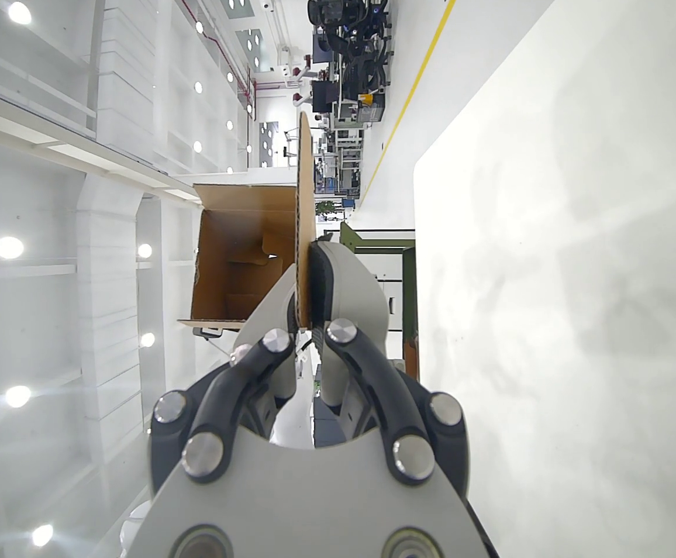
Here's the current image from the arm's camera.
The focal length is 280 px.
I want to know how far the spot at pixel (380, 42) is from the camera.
about 2.23 meters
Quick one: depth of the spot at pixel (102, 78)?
about 2.82 meters
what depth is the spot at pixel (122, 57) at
about 2.88 meters
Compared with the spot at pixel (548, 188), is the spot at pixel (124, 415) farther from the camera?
yes
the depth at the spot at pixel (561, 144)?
about 0.23 meters
